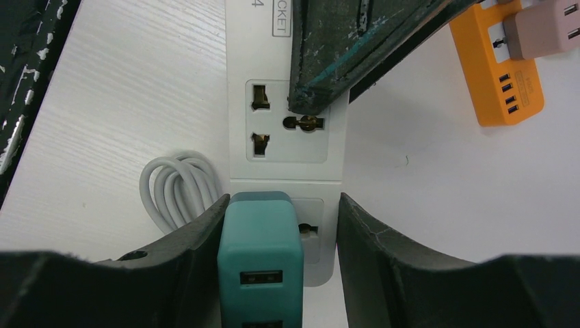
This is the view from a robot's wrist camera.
estimated 3D distance, the spot at (x=395, y=34) to the spot at (x=414, y=167):
23 cm
the spot at (x=364, y=167) depth:
28 cm
distance from the spot at (x=364, y=167) to the spot at (x=349, y=283):
19 cm
shallower of the spot at (x=414, y=167) and the spot at (x=126, y=216):
The spot at (x=126, y=216)
viewer distance to the spot at (x=349, y=283):
10 cm
